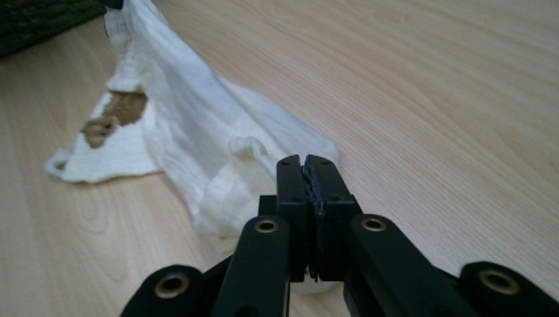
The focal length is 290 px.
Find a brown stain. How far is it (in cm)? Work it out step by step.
Location: (123, 111)
Edge pixels: (84, 133), (142, 94)
Size in the image = sqrt((142 - 84)**2 + (133 - 94)**2) = 70 px
Physical size ~ 5.5 cm
Distance from the camera = focal length * physical size / size in the image = 290 * 5.5 / 70 = 22.8 cm
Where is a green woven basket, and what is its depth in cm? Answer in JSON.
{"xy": [33, 19], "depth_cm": 30.9}
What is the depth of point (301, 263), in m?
0.077
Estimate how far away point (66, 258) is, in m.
0.170
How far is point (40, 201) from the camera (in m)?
0.197
